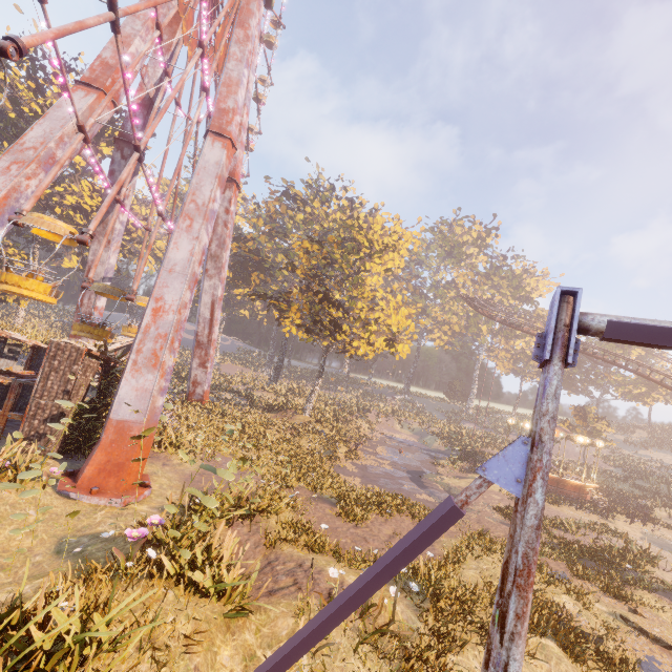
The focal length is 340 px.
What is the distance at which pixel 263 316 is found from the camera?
68312mm

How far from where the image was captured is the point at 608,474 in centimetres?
3956

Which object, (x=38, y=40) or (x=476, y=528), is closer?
(x=38, y=40)

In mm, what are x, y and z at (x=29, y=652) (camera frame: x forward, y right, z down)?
(4367, -3978, 4115)

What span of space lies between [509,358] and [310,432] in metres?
54.5

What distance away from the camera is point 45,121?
46.9ft

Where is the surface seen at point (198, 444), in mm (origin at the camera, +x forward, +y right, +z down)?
(14859, -6060, 4806)

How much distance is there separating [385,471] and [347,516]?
11546 millimetres

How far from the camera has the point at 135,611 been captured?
548 cm

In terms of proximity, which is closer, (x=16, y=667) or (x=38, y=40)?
(x=16, y=667)

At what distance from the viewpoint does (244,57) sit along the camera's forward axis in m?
18.2

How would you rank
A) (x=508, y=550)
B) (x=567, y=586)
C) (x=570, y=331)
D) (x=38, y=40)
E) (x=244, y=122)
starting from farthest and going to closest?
(x=244, y=122) > (x=567, y=586) > (x=38, y=40) > (x=508, y=550) > (x=570, y=331)

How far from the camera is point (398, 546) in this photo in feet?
6.79

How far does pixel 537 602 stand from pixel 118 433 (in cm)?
1352

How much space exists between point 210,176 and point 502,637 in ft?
59.1

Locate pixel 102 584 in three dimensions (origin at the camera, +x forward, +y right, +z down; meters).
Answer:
(5.89, -4.10, 4.35)

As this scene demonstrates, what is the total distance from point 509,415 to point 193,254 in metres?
73.2

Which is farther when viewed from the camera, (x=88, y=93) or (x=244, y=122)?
(x=244, y=122)

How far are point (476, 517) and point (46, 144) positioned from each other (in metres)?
25.7

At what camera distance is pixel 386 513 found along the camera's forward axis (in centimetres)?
1380

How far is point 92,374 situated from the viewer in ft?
40.1

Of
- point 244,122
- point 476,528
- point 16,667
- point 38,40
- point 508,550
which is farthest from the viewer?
point 244,122

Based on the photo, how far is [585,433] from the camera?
134ft
